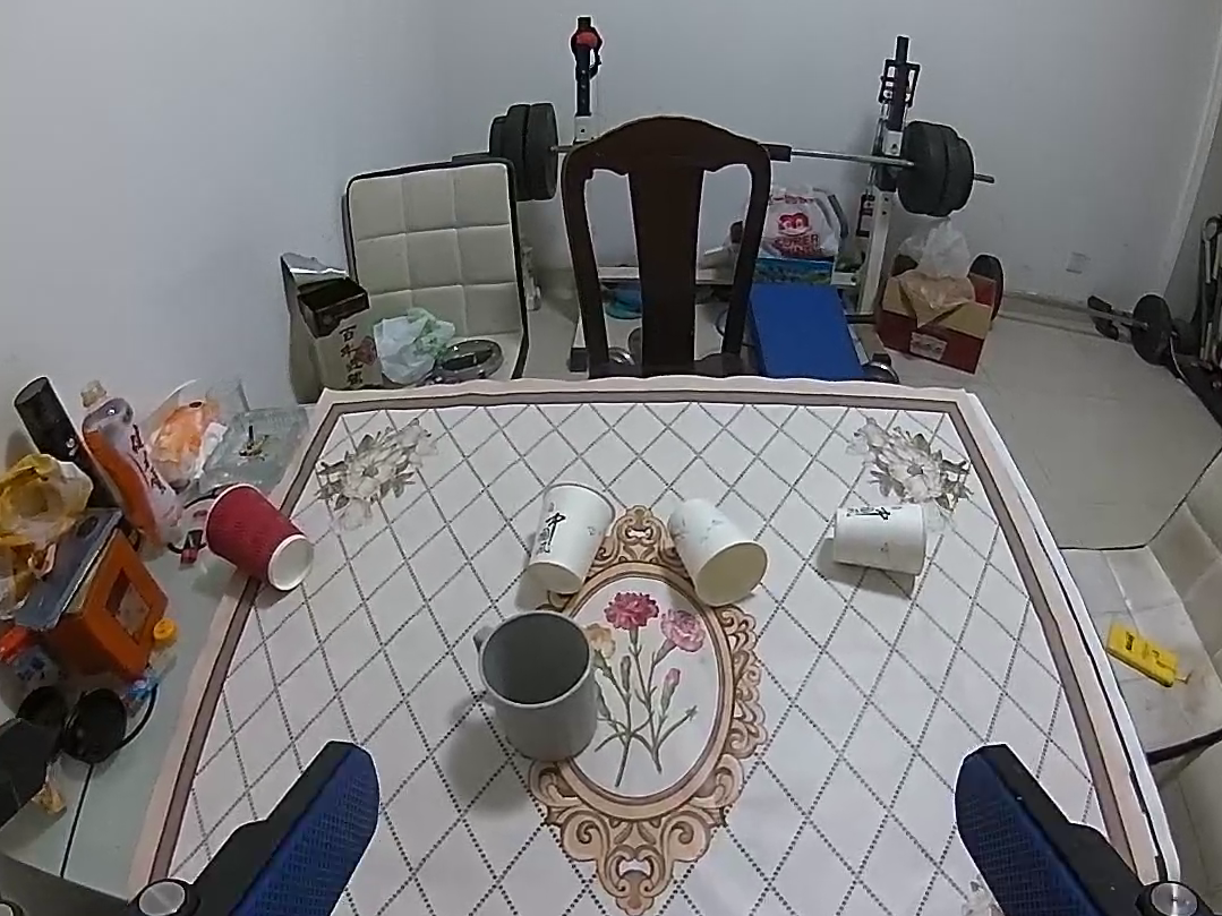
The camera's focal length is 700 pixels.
Would you mind estimating how wide the white printed cup at column 724, row 559 is? Answer: roughly 0.061 m
How long is the white printed cup at column 724, row 559? Answer: roughly 0.102 m
